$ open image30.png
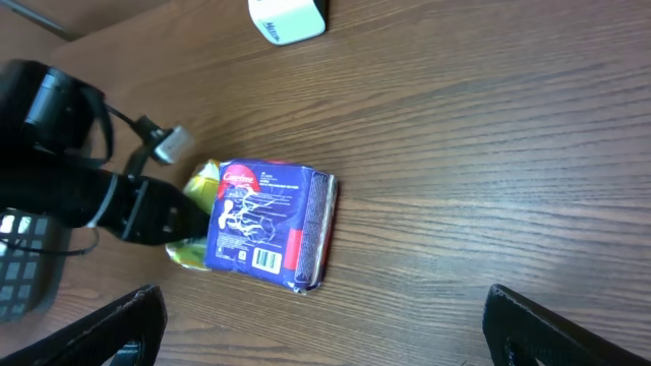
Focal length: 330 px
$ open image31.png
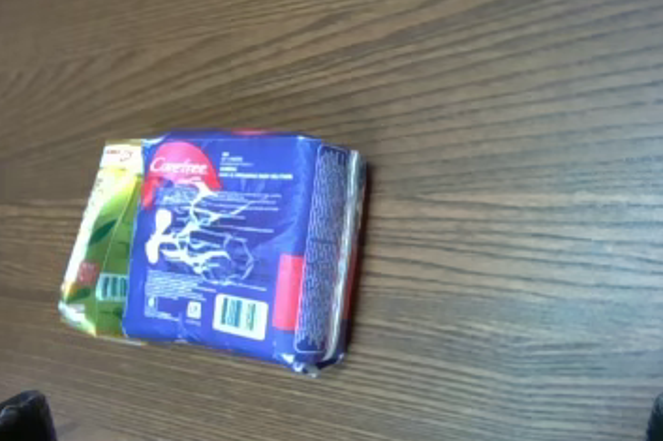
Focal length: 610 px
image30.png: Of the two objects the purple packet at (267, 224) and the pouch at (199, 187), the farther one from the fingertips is the pouch.
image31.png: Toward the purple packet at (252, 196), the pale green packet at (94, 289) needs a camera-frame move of 10 cm to the right, 6 cm up and 5 cm back.
